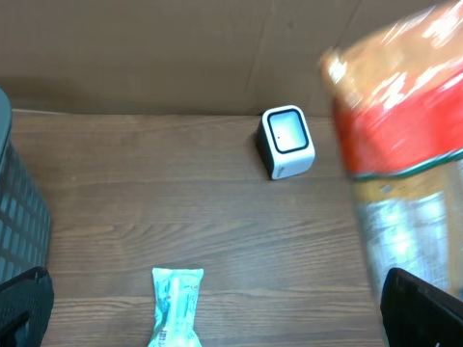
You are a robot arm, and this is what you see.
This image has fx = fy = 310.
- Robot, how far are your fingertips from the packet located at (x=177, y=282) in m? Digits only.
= 0.447
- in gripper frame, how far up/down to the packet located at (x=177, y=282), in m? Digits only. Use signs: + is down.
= 0.314
